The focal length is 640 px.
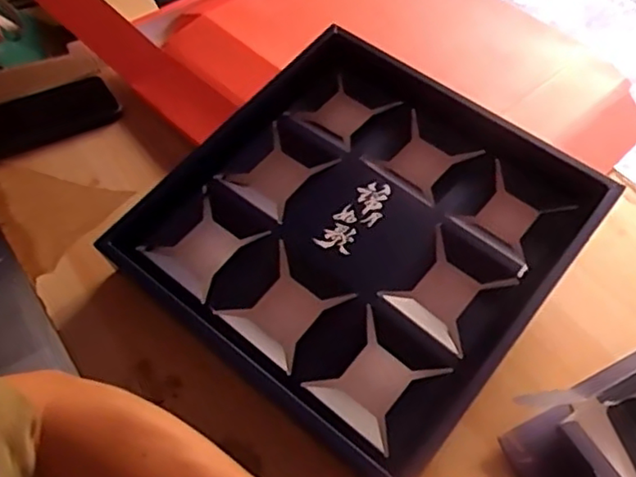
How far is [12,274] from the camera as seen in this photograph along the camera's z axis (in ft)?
4.893

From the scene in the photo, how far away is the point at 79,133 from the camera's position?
725mm

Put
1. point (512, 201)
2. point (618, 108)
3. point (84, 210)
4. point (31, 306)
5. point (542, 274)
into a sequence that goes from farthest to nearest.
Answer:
1. point (31, 306)
2. point (618, 108)
3. point (84, 210)
4. point (512, 201)
5. point (542, 274)

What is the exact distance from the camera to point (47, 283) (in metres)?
0.600

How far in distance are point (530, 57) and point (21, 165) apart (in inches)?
23.26

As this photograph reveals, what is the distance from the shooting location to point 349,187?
588 millimetres

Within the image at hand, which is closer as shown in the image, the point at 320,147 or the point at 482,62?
the point at 320,147

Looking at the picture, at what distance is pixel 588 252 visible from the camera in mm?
651

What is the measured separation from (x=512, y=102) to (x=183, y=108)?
0.385m

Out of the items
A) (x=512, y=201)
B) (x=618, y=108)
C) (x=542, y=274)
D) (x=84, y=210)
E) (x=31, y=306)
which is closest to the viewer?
(x=542, y=274)

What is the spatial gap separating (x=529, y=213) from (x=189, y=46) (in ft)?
1.428

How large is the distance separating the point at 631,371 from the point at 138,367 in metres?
0.412

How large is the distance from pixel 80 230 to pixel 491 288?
1.305ft

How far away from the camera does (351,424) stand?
500mm

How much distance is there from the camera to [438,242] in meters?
0.562

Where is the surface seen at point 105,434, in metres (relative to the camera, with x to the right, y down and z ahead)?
(-0.147, 0.136, 0.446)

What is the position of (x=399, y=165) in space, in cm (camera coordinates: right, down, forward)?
(7.9, -7.1, 61.2)

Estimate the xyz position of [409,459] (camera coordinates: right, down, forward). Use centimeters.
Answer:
(6.8, 16.4, 47.1)

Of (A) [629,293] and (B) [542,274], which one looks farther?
(A) [629,293]

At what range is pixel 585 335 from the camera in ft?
1.981

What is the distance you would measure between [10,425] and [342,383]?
24.1cm

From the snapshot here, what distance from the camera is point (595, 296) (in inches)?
24.69

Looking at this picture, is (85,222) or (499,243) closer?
(499,243)
